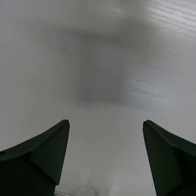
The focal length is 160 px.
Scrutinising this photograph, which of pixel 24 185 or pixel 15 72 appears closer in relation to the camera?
pixel 24 185

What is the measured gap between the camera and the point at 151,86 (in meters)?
0.197

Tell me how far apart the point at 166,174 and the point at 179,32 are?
5.54 inches

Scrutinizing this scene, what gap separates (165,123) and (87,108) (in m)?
0.114

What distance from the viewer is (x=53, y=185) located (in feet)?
0.354

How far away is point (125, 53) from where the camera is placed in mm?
183

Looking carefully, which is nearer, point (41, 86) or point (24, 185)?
point (24, 185)

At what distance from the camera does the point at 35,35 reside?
0.629ft

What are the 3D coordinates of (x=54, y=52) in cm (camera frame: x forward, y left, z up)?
(19.8, 5.2, 5.6)

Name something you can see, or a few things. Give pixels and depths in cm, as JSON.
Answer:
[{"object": "bench", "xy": [105, 61], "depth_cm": 19.2}]

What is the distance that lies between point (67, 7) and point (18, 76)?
0.115 meters

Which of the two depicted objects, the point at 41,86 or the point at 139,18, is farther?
the point at 41,86

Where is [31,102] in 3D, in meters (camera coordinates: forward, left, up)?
(0.245, 0.098, -0.006)

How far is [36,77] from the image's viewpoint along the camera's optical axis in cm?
22.2

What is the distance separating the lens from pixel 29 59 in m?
0.210

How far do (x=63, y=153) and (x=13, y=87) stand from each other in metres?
0.152

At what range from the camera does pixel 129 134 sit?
244 mm

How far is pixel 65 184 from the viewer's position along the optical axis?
1.148 ft
